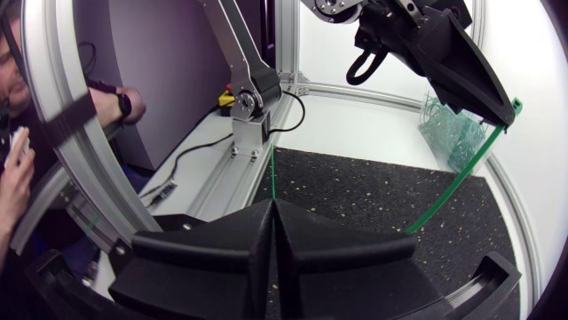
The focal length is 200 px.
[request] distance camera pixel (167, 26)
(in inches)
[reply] Somewhere near 43.8 in.
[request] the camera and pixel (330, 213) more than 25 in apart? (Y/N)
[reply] N
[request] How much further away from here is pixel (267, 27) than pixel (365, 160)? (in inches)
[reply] 72.1 in.
